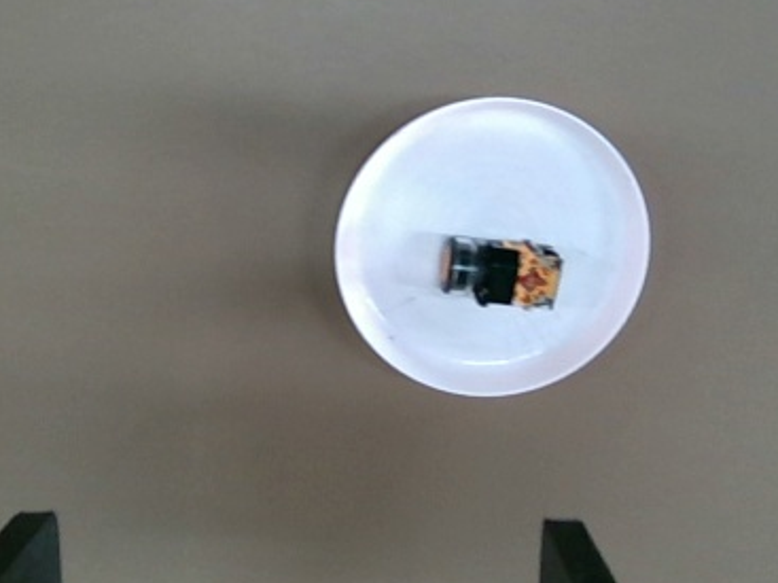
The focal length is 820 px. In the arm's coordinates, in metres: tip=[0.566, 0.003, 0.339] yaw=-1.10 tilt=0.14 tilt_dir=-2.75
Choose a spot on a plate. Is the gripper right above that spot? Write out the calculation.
Plate: at (499, 168)
Spot straight below the gripper: (343, 201)
Gap right in the image ≈ 0.092 m
Gap up in the image ≈ 0.017 m
Image right, in the arm's axes = (cos(yaw), sin(yaw)) = (cos(-1.10), sin(-1.10)) = (0.454, -0.891)
Image up, in the arm's axes = (-sin(yaw), cos(yaw)) = (0.891, 0.454)
Move = gap right × image right + gap up × image up = 0.092 × (0.454, -0.891) + 0.017 × (0.891, 0.454) = (0.057, -0.074) m
Goal = tip + move = (0.566, 0.003) + (0.057, -0.074) = (0.623, -0.071) m
Distance to move = √(0.057² + (-0.074)²) = 0.093 m
Lined up (within 0.02 m)? 0.093 ≥ 0.02, so no
